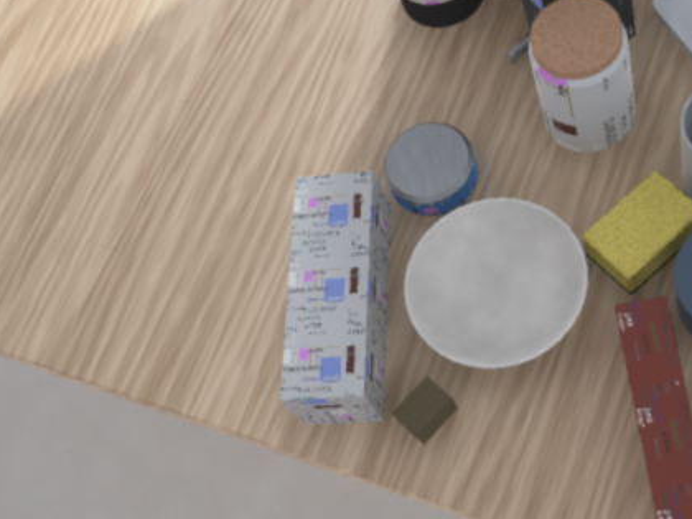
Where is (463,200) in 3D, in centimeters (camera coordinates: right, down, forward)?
(10.9, -5.5, 112.5)

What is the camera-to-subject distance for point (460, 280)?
109.5 cm

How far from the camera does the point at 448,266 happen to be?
1094 mm

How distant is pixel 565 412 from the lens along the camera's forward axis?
40.29 inches

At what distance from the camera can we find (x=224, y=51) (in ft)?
4.203

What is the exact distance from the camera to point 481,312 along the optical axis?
1.078 m

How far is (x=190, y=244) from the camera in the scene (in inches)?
47.00

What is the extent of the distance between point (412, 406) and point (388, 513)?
823mm

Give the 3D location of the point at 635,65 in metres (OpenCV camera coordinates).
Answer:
(0.274, -0.184, 1.144)

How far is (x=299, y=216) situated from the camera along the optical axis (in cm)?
109.1

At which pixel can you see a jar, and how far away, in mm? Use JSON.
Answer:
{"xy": [582, 73], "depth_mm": 1002}

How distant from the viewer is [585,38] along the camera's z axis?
1.009 metres
